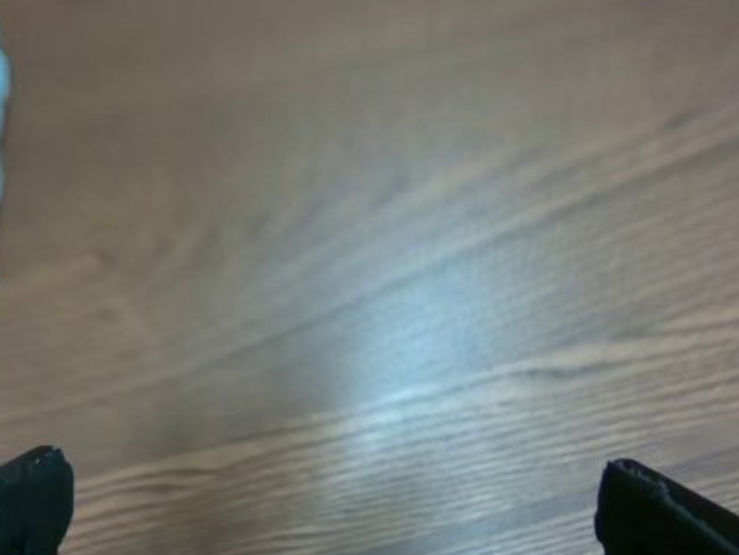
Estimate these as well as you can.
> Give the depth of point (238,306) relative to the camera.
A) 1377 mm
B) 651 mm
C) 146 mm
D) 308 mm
D
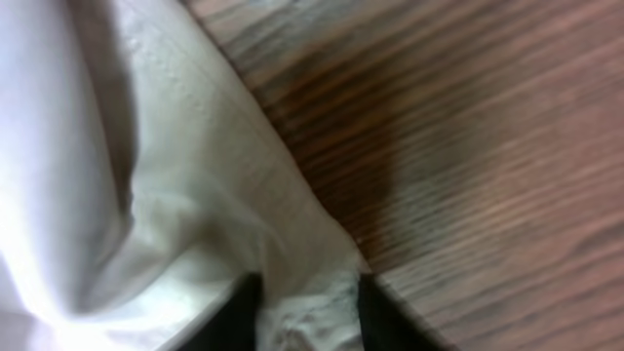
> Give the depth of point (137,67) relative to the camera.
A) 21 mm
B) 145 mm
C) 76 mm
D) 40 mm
C
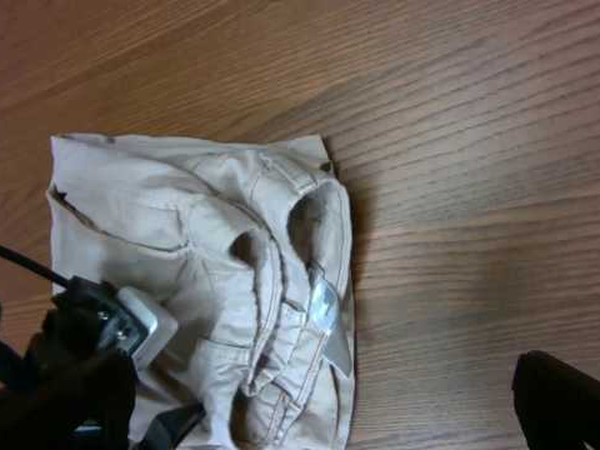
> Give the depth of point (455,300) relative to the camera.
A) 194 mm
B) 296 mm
B
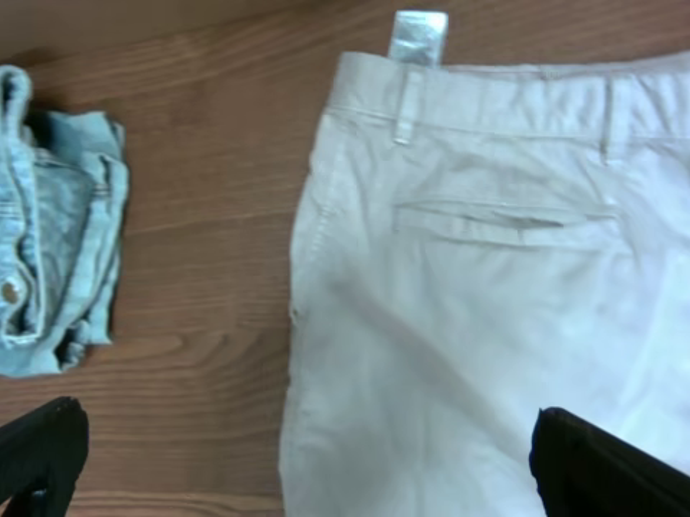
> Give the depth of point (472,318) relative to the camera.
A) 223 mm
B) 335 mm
B
